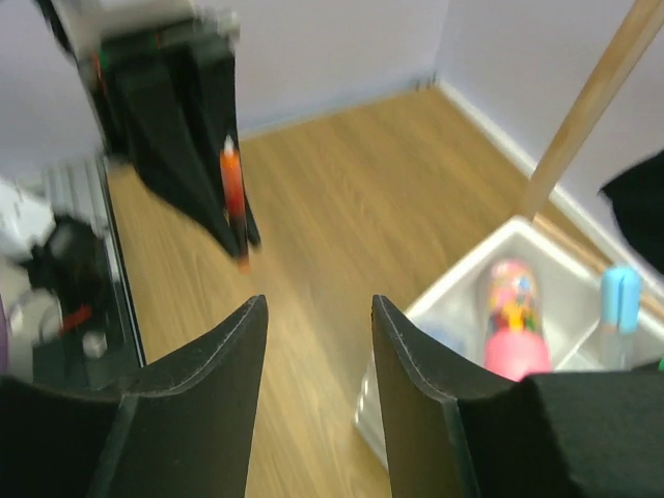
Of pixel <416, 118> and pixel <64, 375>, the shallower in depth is pixel <64, 375>.
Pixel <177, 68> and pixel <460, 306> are 29 centimeters apart.
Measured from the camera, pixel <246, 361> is 11 centimeters away.
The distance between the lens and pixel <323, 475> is 47 centimeters.
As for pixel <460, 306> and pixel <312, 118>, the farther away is pixel <312, 118>.
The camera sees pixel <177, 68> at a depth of 20 centimeters.
